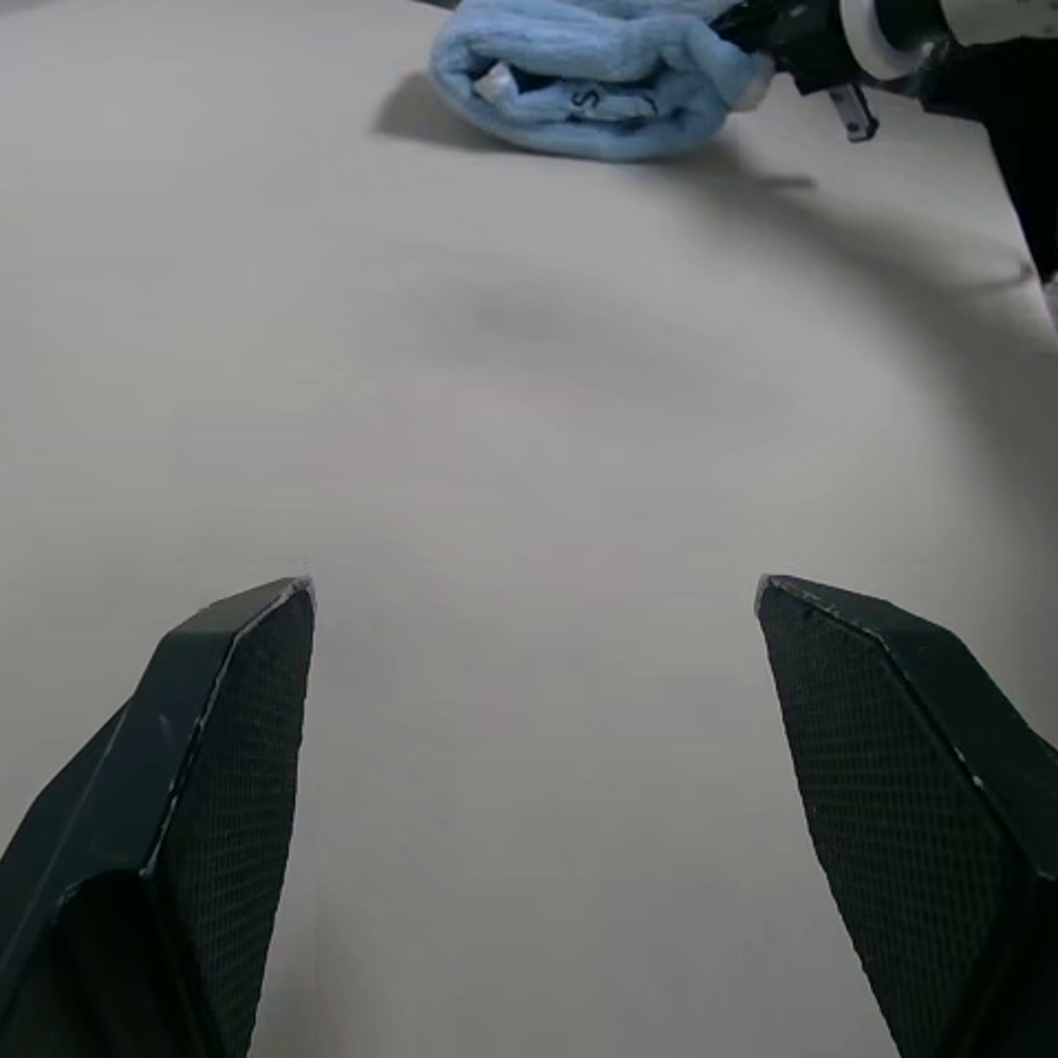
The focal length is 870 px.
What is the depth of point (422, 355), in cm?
28.0
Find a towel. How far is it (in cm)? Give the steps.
Location: (587, 78)
Edges: (433, 80), (768, 80)
Size in the image = 768 - 433 = 335 px
Actual size ≈ 15.3 cm
Distance = focal length · actual size / size in the image = 870 · 15.3 / 335 = 39.7 cm
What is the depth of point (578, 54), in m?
0.394
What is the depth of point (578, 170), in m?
0.423
